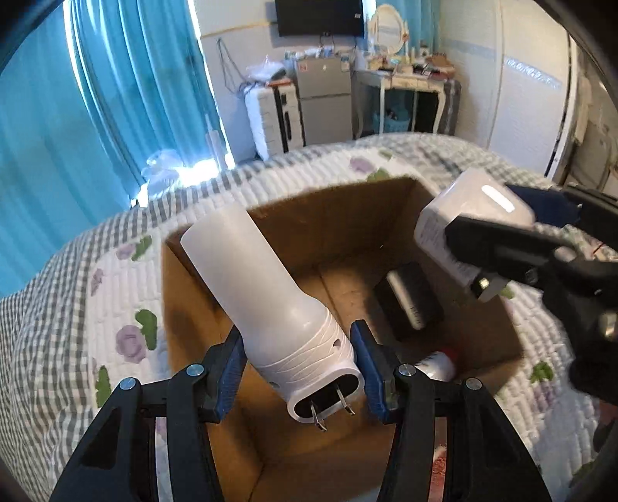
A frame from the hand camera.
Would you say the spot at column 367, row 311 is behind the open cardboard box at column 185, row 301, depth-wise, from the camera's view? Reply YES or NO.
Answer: YES
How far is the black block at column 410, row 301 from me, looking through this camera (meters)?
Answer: 0.200 meters
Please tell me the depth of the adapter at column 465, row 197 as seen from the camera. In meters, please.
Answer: 0.078 meters
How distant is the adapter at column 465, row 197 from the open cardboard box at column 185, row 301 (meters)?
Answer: 0.176 meters
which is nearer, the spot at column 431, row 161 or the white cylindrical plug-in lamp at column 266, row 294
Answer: the white cylindrical plug-in lamp at column 266, row 294
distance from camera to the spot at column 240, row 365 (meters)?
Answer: 0.090 meters
